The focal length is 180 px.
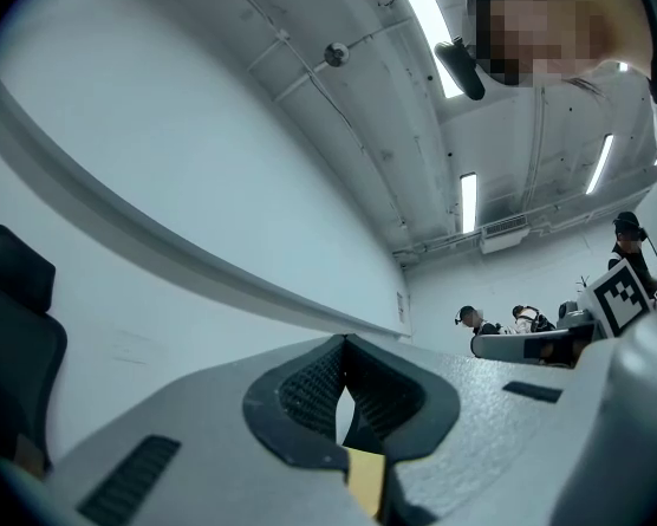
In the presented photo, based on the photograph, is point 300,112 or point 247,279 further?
point 300,112

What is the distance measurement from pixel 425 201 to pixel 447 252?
180.3 centimetres

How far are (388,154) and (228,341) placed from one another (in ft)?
8.433

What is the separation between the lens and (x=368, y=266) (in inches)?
90.55

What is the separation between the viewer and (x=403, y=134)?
1.782 metres

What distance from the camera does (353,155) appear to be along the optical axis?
6.302ft

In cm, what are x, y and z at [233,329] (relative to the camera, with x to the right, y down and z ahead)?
(-51.6, 36.3, 89.8)

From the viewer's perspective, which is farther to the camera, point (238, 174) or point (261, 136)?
point (261, 136)

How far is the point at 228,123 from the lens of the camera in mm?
894

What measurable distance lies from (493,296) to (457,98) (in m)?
3.687

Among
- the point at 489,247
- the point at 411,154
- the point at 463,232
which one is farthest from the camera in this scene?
the point at 489,247

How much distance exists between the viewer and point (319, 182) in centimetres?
174.3

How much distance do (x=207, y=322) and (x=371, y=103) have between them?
243.3cm

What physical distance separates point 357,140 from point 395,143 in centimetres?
66.1

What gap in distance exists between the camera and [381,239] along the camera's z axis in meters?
3.218

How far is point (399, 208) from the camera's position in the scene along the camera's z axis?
2881mm

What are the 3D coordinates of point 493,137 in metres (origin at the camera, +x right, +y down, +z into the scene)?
(2.317, -1.740, 1.574)

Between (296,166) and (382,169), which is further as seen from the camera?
(382,169)

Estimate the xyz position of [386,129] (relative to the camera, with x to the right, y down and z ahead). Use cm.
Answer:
(69.5, -161.8, 176.2)

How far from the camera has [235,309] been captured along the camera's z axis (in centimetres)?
94.0

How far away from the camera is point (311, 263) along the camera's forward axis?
1340 millimetres

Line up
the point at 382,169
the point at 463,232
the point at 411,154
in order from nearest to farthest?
the point at 411,154
the point at 382,169
the point at 463,232

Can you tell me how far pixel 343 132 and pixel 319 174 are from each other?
55.6 cm
